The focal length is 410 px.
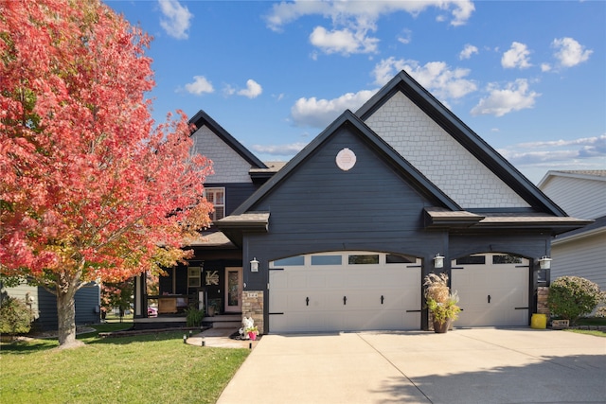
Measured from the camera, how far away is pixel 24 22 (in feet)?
32.0

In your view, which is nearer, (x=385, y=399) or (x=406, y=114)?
(x=385, y=399)

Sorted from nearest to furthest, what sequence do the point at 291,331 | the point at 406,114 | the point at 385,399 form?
1. the point at 385,399
2. the point at 291,331
3. the point at 406,114

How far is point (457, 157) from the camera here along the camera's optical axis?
14.3 meters

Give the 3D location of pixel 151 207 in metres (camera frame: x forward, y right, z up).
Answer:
(10.85, -4.07, -0.15)

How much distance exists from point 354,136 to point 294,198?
8.75ft

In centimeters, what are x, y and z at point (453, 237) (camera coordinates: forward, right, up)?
(1345, 497, -116)

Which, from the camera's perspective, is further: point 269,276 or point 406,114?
point 406,114

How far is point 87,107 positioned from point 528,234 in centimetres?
1396

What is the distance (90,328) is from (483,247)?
16.7 metres

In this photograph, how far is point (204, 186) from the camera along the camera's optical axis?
55.1ft

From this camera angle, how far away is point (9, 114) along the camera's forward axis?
9828 millimetres

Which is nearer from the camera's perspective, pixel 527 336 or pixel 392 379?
pixel 392 379

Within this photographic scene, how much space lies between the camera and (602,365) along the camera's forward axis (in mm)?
7590

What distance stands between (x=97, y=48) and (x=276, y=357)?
9086mm

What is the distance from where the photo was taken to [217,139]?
675 inches

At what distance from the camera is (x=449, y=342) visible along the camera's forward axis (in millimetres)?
10195

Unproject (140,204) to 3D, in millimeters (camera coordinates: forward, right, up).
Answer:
(10828, -4334, -76)

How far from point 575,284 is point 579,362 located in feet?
20.1

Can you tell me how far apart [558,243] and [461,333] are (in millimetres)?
13348

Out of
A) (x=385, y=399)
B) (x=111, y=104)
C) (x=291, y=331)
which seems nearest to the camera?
(x=385, y=399)

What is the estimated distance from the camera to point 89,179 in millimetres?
9695

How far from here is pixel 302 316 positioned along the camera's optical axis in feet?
40.8
